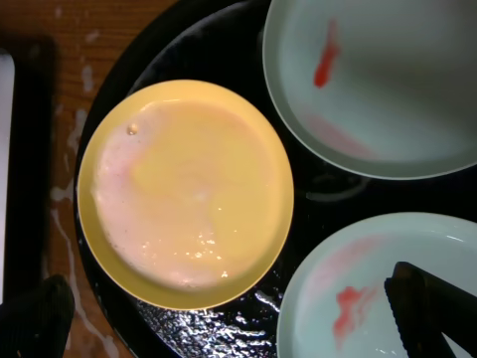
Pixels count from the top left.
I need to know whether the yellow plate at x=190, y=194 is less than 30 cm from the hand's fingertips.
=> Yes.
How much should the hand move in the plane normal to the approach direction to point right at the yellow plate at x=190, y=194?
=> Left by 2.8 cm / down by 5.5 cm.
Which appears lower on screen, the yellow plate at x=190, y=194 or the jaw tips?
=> The jaw tips.
